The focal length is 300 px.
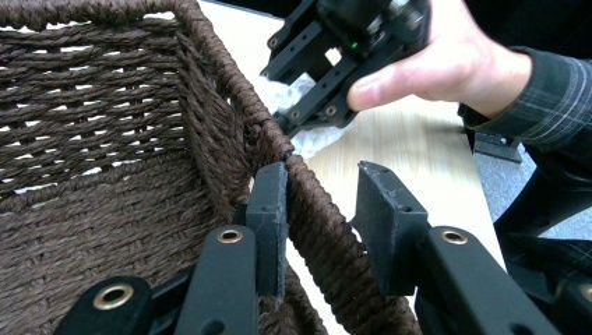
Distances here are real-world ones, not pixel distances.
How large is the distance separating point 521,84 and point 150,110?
0.846 feet

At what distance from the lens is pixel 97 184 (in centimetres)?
21.2

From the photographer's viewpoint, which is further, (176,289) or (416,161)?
(416,161)

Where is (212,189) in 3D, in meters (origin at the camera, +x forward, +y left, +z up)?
(0.213, 0.058, -0.015)

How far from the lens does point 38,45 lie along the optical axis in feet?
0.477

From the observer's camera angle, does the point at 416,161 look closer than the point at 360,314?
No

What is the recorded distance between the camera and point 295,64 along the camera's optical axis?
7.54 inches

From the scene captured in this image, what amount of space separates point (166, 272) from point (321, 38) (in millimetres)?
174

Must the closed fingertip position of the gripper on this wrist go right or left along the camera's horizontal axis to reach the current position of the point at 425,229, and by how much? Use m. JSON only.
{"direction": "right", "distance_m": 0.021}

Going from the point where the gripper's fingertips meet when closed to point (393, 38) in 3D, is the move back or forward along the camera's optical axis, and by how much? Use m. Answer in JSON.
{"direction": "forward", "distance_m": 0.045}

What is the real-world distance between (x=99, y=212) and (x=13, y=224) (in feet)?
0.154

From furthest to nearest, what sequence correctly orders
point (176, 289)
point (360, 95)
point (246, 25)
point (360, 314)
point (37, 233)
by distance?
point (246, 25)
point (37, 233)
point (360, 95)
point (360, 314)
point (176, 289)

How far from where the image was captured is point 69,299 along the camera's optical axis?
0.556ft

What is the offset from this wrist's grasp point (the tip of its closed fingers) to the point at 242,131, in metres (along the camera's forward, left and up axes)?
(0.019, 0.033, 0.023)

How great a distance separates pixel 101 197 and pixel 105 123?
0.170 ft

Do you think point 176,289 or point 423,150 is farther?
point 423,150

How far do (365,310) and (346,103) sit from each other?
11.3cm

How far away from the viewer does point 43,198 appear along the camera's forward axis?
19.8cm

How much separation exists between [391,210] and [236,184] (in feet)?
0.373

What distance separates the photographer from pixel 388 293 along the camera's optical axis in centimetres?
7.5

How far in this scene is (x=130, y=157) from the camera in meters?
0.221

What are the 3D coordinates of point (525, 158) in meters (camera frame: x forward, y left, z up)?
(1.353, -1.033, 0.042)

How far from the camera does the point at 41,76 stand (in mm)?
159

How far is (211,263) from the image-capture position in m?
0.060

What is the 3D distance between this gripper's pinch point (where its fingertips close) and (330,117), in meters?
0.069

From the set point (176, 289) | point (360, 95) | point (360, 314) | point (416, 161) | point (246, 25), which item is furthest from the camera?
point (246, 25)

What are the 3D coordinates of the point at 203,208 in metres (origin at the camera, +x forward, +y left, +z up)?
(0.219, 0.067, -0.030)
